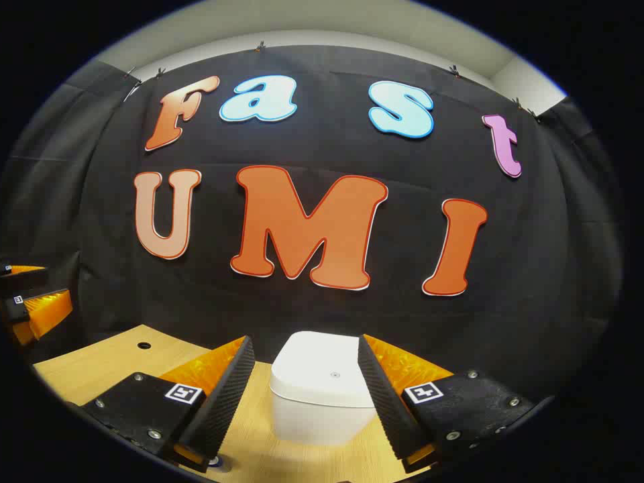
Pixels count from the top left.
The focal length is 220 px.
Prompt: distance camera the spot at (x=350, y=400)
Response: Around 8.4 inches.

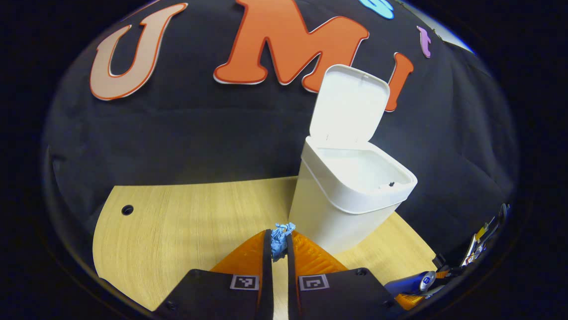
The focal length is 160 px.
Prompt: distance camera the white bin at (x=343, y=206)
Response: Around 7.7 inches.

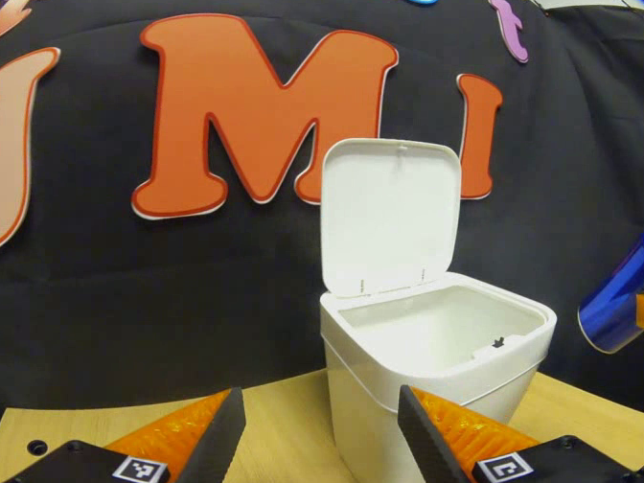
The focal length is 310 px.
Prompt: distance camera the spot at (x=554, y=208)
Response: Around 23.6 inches.

